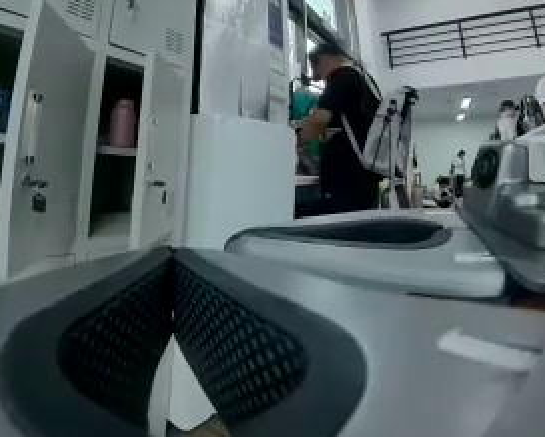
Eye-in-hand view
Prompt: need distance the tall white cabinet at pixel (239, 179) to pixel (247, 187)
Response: 56 mm

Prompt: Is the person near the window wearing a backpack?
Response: Yes, a light-coloured one.

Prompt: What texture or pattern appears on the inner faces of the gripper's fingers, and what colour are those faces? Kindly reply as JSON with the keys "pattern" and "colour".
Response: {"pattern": "grid of small raised bumps", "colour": "black"}

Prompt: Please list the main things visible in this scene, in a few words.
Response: Gripper, lockers, pink bottle, people, backpack, window, railing

